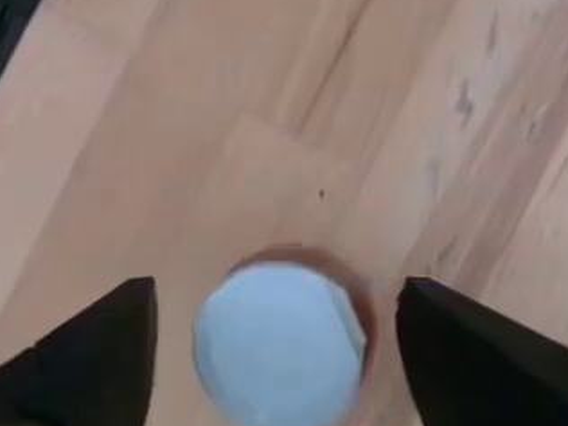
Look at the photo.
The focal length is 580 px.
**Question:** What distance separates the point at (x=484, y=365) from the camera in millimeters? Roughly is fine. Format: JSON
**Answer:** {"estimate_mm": 79}

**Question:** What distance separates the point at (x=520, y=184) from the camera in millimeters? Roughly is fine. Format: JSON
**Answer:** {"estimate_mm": 185}

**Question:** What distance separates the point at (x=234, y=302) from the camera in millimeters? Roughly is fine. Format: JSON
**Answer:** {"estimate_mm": 92}

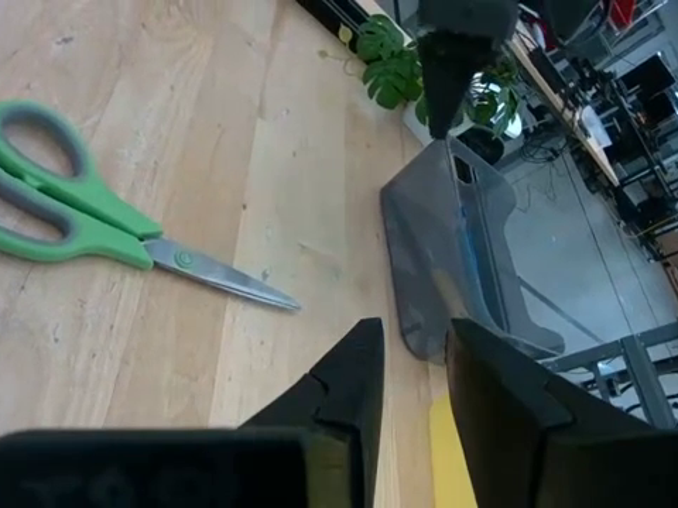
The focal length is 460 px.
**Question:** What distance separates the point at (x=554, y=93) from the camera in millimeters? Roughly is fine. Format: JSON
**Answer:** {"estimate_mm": 2044}

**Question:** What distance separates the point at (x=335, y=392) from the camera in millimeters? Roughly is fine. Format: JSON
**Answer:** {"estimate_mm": 68}

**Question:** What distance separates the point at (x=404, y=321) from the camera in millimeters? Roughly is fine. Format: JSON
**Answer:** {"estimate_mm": 373}

